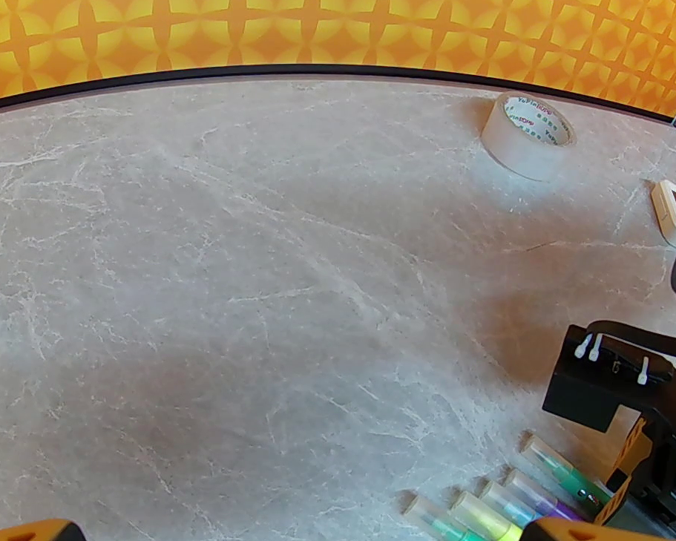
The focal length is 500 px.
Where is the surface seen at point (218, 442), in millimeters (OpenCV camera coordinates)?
(-66, 96, 263)

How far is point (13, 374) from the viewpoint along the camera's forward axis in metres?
0.26

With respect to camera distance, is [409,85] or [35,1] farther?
[409,85]

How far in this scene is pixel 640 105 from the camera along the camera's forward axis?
0.66m

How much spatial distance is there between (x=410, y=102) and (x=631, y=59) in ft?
1.31

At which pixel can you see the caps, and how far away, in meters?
(470, 508), 0.257 meters

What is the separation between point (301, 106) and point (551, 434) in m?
0.35

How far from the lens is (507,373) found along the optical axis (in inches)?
12.71

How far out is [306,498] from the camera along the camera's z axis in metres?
0.25

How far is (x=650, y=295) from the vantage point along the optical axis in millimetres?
398

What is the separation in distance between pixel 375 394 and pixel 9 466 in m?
0.23

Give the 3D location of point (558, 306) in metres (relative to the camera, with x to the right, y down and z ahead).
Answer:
(0.176, 0.026, 0.367)

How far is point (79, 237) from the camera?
1.077 feet

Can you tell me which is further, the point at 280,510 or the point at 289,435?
the point at 289,435

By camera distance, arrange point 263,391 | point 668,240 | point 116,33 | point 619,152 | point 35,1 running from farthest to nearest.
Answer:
point 619,152
point 668,240
point 116,33
point 35,1
point 263,391

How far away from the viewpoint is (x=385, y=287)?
1.138 feet

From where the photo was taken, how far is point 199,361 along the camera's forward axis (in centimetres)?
29.0

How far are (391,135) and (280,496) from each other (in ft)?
1.08
